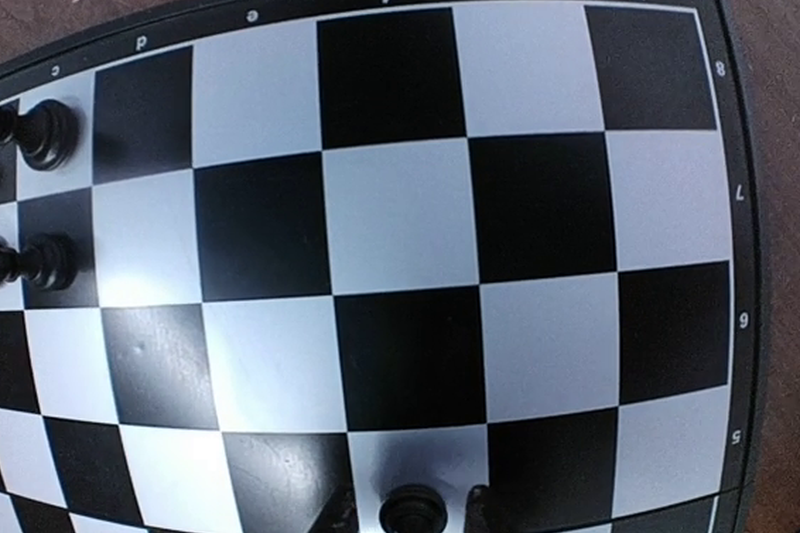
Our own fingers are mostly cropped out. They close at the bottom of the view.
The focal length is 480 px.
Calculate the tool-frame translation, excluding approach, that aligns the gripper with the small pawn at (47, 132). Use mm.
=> Move 93mm left and 76mm up.
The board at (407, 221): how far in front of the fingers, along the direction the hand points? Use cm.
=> I'd say 3.3cm.
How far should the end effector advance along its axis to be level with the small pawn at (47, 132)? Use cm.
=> Roughly 3.8cm.
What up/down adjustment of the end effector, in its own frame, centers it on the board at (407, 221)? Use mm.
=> Shift 52mm up.
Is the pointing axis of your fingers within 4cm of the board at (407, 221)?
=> no
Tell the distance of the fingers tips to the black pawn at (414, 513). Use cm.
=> 0.5cm from the fingertips.
